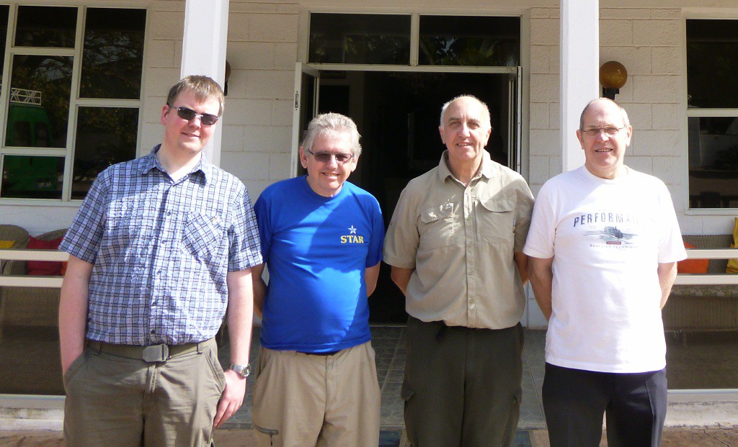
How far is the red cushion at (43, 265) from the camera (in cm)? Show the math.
Endpoints: (45, 239), (45, 276)
Physical span ≈ 28.9 cm
Apparent span = 276 - 239 = 37 px
Focal length ≈ 570 px
Distance from the camera = focal length · physical span / apparent span = 570 · 28.9 / 37 = 445.2 cm
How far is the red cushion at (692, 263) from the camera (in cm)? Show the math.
Endpoints: (684, 241), (684, 274)
Physical span ≈ 27.4 cm
Apparent span = 274 - 241 = 33 px
Distance from the camera = focal length · physical span / apparent span = 570 · 27.4 / 33 = 473.3 cm
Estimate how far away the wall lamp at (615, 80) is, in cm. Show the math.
Endpoints: (613, 60), (613, 99)
Physical span ≈ 33.8 cm
Apparent span = 99 - 60 = 39 px
Distance from the camera = focal length · physical span / apparent span = 570 · 33.8 / 39 = 494.0 cm
